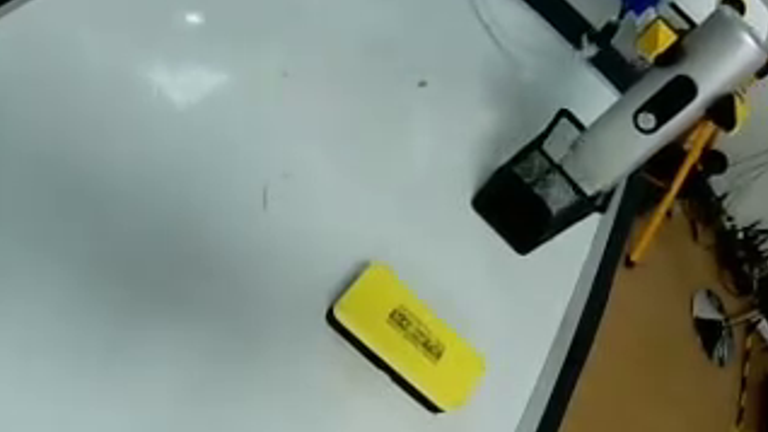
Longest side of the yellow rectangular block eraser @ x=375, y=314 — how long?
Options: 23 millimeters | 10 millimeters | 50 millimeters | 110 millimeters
110 millimeters

